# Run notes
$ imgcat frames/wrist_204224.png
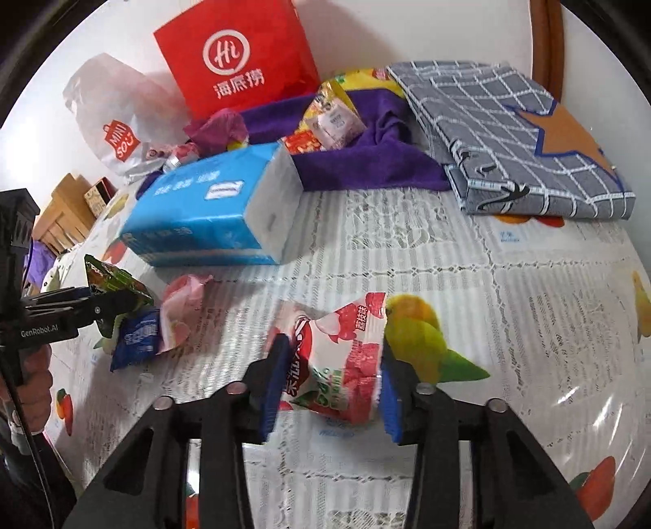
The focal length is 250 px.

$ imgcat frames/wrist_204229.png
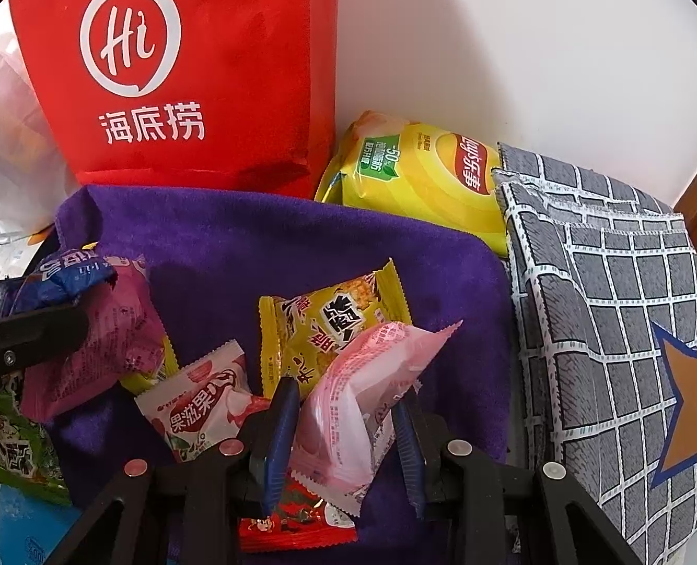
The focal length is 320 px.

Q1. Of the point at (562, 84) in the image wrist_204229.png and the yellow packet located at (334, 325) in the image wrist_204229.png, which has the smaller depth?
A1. The yellow packet located at (334, 325) in the image wrist_204229.png is nearer.

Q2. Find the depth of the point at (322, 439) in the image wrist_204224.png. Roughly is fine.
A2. Around 0.11 m.

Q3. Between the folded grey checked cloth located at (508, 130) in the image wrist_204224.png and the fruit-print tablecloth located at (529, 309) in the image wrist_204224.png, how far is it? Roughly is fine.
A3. Roughly 0.22 m in a straight line.

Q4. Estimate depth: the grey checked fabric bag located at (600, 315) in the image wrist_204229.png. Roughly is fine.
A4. Maybe 0.17 m.

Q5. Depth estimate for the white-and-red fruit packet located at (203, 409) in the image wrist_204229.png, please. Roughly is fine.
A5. Close to 0.12 m.

